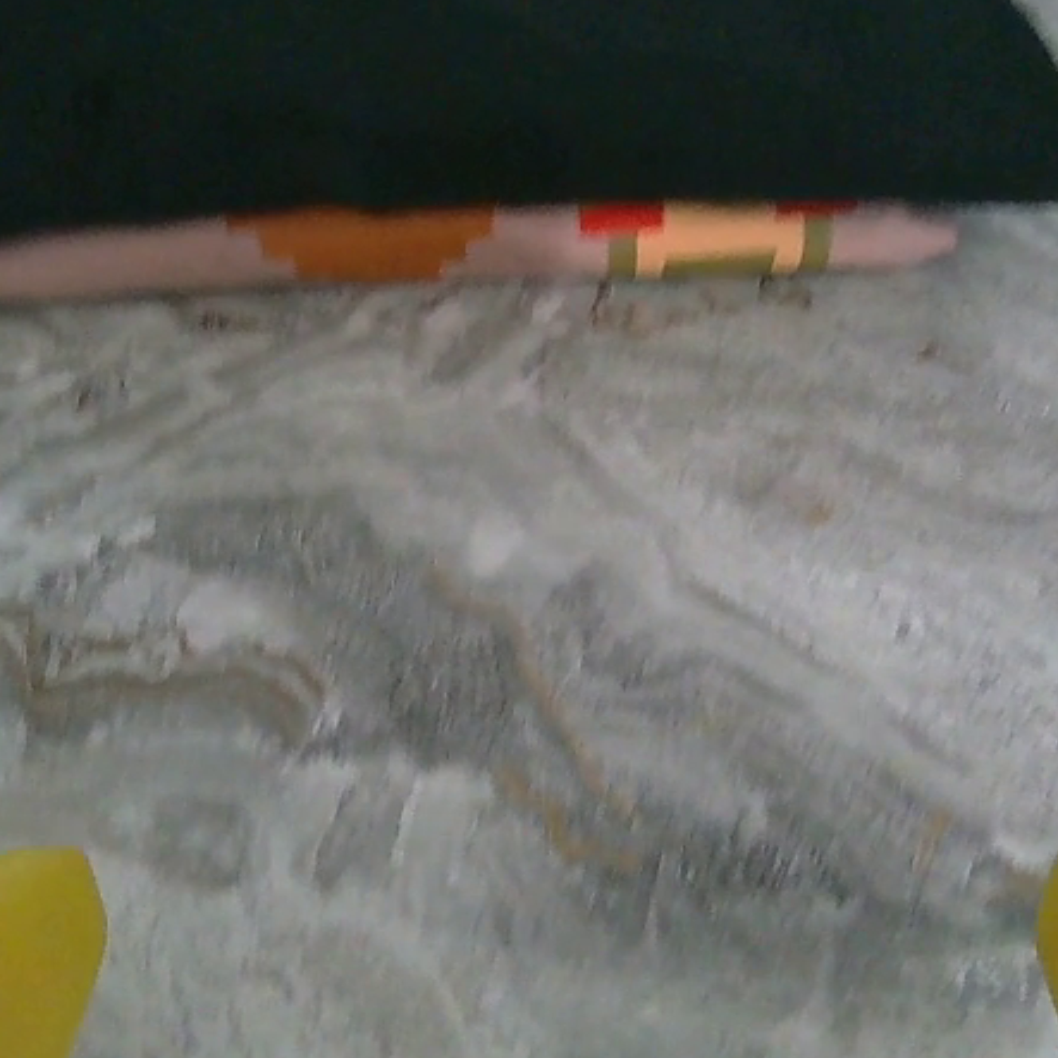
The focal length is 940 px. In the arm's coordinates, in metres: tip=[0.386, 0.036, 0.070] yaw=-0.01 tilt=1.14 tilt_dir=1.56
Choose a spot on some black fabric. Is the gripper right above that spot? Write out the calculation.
Black fabric: pixel (8, 106)
Spot straight below the gripper: (561, 1035)
Gap right in the picture ≈ -0.127 m
Gap up in the picture ≈ 0.177 m
Picture right, in the arm's axes = (cos(yaw), sin(yaw)) = (cos(-0.01), sin(-0.01)) = (1.000, -0.010)
Picture up, in the arm's axes = (-sin(yaw), cos(yaw)) = (0.010, 1.000)
Move = gap right × picture right + gap up × picture up = -0.127 × (1.000, -0.010) + 0.177 × (0.010, 1.000) = (-0.125, 0.178) m
Target = tip + move = (0.386, 0.036) + (-0.125, 0.178) = (0.261, 0.214) m
Distance to move = √((-0.125)² + 0.178²) = 0.218 m
Lined up (within 0.02 m)? 0.218 ≥ 0.02, so no
